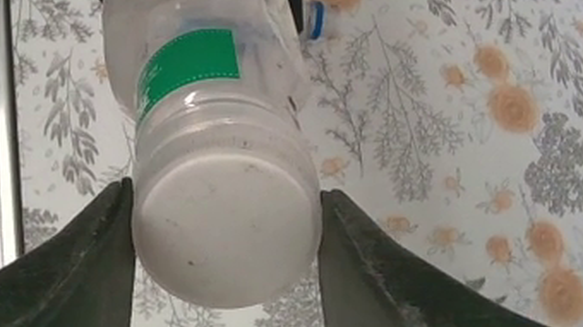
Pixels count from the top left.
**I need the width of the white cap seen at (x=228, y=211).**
1.5 in.

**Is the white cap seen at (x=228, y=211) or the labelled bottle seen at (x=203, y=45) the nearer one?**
The white cap.

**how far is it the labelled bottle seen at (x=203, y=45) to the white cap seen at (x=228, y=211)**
2.0 in.

